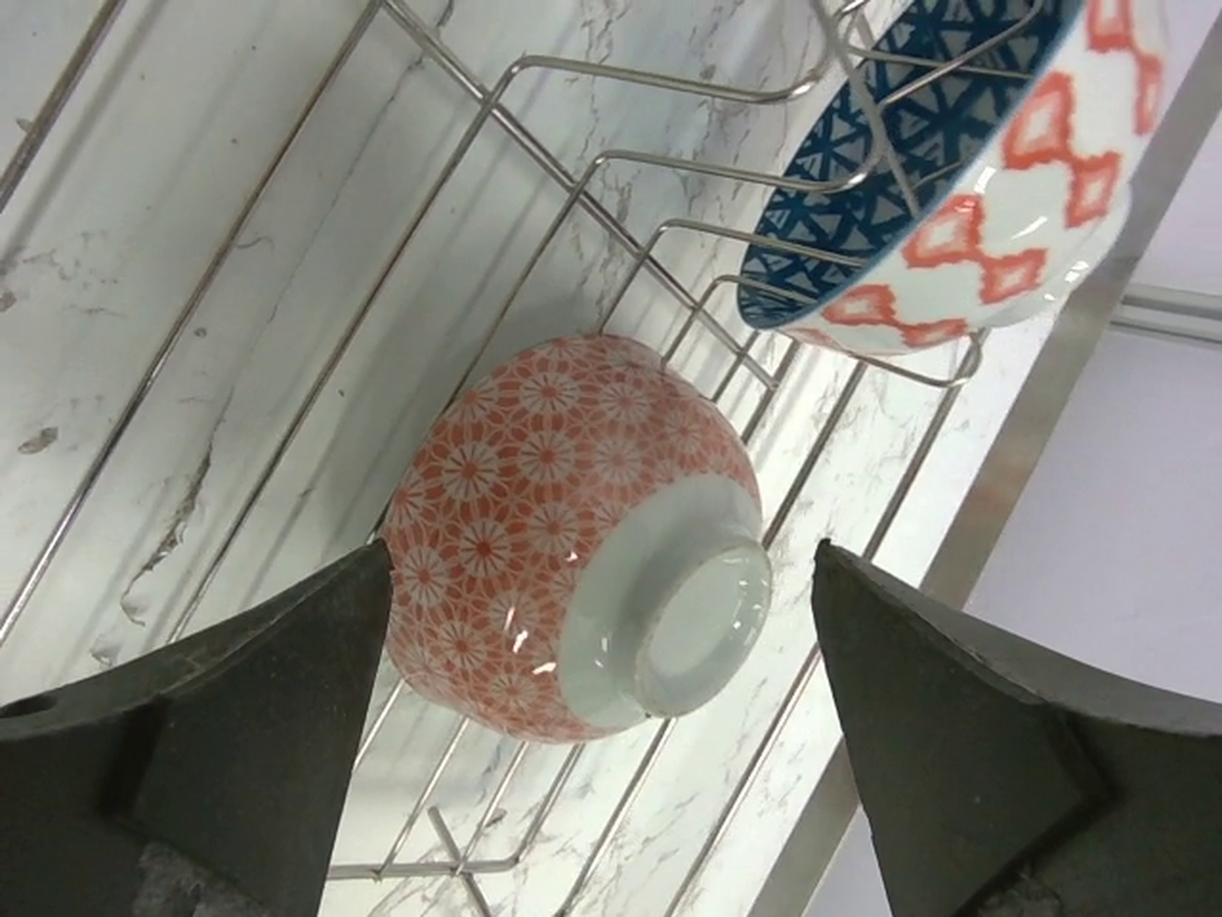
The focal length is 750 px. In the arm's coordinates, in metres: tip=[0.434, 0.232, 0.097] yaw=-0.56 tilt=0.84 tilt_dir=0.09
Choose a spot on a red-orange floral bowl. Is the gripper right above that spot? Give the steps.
Red-orange floral bowl: at (556, 537)
Spot straight below the gripper: (529, 525)
Offset right in the picture ≈ 0.004 m
Offset up in the picture ≈ -0.002 m
Picture right, in the arm's axes = (cos(yaw), sin(yaw)) = (cos(-0.56), sin(-0.56)) = (0.847, -0.531)
Picture up, in the arm's axes = (-sin(yaw), cos(yaw)) = (0.531, 0.847)
Move = offset right × picture right + offset up × picture up = 0.004 × (0.847, -0.531) + (-0.002) × (0.531, 0.847) = (0.002, -0.004) m
Goal = tip + move = (0.434, 0.232) + (0.002, -0.004) = (0.436, 0.228) m
Distance to move = √(0.002² + (-0.004)²) = 0.004 m
Lined up (within 0.02 m)? 0.004 < 0.02, so yes
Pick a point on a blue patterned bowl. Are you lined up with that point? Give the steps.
Blue patterned bowl: at (936, 155)
Spot straight below the gripper: (529, 525)
Offset right in the picture ≈ 0.148 m
Offset up in the picture ≈ 0.075 m
Picture right, in the arm's axes = (cos(yaw), sin(yaw)) = (cos(-0.56), sin(-0.56)) = (0.847, -0.531)
Picture up, in the arm's axes = (-sin(yaw), cos(yaw)) = (0.531, 0.847)
Move = offset right × picture right + offset up × picture up = 0.148 × (0.847, -0.531) + 0.075 × (0.531, 0.847) = (0.165, -0.015) m
Goal = tip + move = (0.434, 0.232) + (0.165, -0.015) = (0.599, 0.217) m
Distance to move = √(0.165² + (-0.015)²) = 0.166 m
Lined up (within 0.02 m)? 0.166 ≥ 0.02, so no
